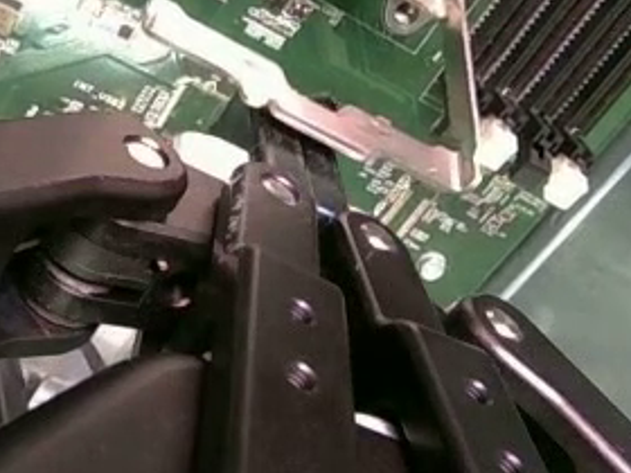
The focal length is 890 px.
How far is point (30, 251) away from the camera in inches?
4.07

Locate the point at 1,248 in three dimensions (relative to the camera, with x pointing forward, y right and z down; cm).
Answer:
(9.3, -3.4, 0.1)

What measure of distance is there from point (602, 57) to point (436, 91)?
0.04 meters

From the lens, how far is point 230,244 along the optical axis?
0.11 m

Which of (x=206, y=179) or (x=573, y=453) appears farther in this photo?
(x=206, y=179)

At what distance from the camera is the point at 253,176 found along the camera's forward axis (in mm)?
124

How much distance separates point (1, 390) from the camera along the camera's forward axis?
0.17 meters

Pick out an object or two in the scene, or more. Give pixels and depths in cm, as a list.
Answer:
- thin metal lever (469, 77): 19.1 cm

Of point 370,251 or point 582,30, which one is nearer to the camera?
point 370,251

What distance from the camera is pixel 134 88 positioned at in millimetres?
200

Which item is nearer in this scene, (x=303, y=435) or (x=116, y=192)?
(x=303, y=435)

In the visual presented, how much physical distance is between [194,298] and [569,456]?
48 millimetres

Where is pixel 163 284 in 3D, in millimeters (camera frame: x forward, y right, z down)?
(113, -19, 6)

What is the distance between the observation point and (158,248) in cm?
11.3

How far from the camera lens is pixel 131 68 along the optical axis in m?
0.20

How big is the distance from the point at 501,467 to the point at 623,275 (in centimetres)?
12.8

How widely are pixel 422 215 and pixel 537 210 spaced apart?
0.095 ft

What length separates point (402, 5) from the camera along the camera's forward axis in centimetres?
19.7
